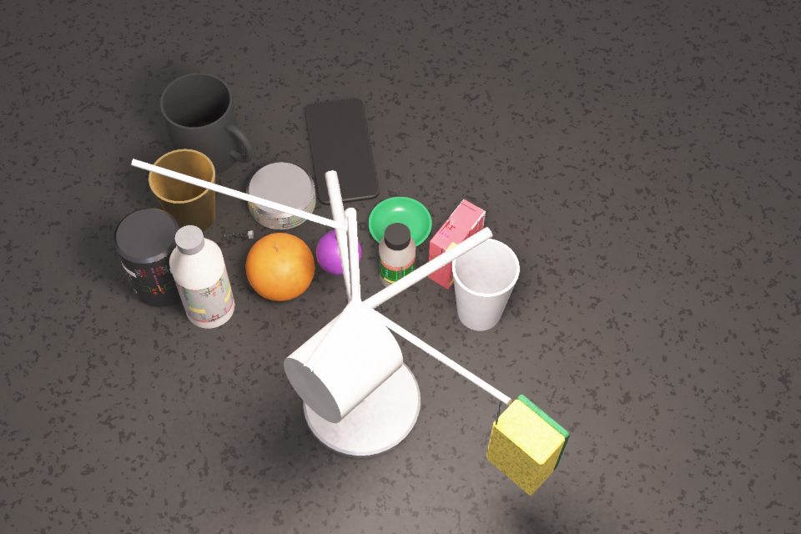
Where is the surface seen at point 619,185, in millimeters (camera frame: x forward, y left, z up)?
(1397, -281, 104)

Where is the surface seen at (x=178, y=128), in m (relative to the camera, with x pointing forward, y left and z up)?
(1.321, 0.268, 0.167)

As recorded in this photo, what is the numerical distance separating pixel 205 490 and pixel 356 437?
17.4 centimetres

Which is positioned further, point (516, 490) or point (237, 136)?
point (237, 136)

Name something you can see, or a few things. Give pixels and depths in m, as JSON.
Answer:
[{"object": "phone", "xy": [342, 149], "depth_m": 1.413}, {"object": "sponge", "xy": [526, 444], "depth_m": 0.973}]

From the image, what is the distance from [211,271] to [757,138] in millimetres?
740

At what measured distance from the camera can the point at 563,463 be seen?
1.208m

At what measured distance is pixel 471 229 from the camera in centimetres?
126.2

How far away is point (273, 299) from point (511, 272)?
280 mm

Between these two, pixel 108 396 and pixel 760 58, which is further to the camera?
pixel 760 58

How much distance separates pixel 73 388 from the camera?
4.100 feet

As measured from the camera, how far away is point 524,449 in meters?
0.971

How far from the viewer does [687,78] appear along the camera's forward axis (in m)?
1.488

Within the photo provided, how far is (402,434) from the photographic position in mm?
1209

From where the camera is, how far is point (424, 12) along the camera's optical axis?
1546 mm

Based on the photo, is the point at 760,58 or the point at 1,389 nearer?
the point at 1,389

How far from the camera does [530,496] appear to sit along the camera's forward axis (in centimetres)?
118.9

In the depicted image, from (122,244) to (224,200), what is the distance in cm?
19.4
